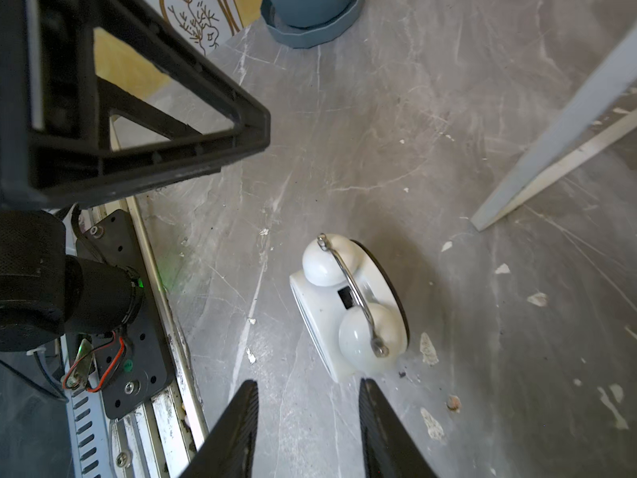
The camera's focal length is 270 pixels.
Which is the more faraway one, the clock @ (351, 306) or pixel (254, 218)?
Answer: pixel (254, 218)
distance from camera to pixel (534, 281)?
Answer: approx. 21.7 cm
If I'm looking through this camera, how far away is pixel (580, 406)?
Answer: approx. 19.1 cm
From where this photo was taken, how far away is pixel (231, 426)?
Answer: approx. 7.0 cm
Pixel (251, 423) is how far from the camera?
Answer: approx. 8.4 cm
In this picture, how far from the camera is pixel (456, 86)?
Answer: approx. 28.1 cm
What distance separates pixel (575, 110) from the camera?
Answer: approx. 11.5 cm
